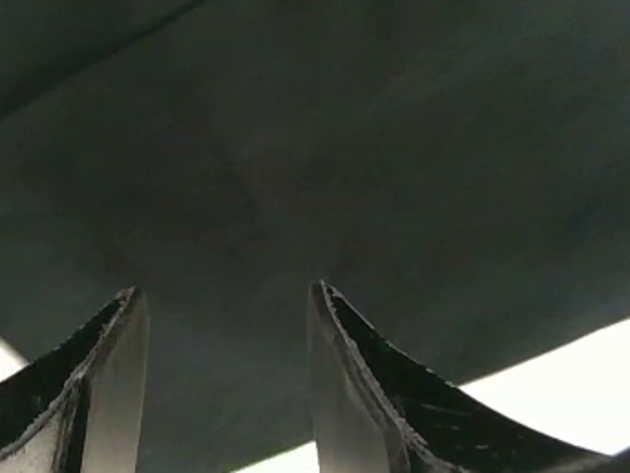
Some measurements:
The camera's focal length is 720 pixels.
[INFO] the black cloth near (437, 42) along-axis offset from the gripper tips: 0.048m
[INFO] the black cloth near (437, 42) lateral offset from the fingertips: 0.047m right
